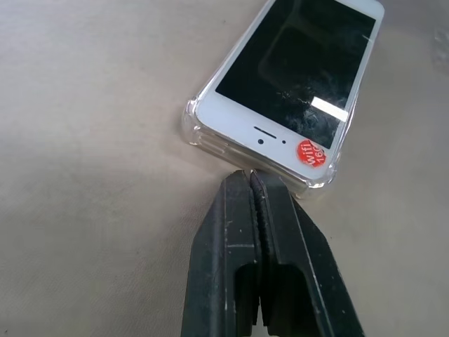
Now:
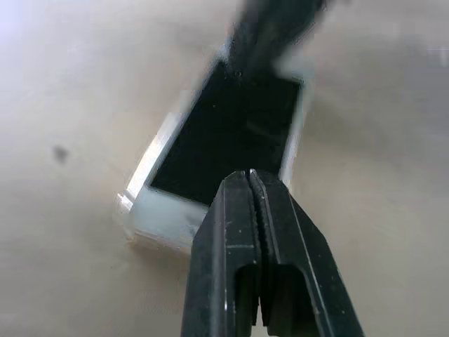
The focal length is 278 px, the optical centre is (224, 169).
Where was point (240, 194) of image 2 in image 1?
on the gripper
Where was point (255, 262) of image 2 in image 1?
on the gripper
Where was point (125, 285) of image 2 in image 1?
[165, 58]
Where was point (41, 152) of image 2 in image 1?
out of view
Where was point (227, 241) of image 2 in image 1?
on the gripper
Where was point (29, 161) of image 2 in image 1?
out of view
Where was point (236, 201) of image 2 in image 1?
on the gripper
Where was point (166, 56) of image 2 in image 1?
out of view
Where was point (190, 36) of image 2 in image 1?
out of view
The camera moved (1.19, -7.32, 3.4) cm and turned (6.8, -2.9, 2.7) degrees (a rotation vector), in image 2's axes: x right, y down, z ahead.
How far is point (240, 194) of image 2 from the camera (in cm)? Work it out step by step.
In image 1: it moves with the camera, so can't triangulate
Depth ≈ 7.5 cm
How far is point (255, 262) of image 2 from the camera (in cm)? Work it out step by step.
In image 1: it moves with the camera, so can't triangulate
Depth ≈ 5.7 cm
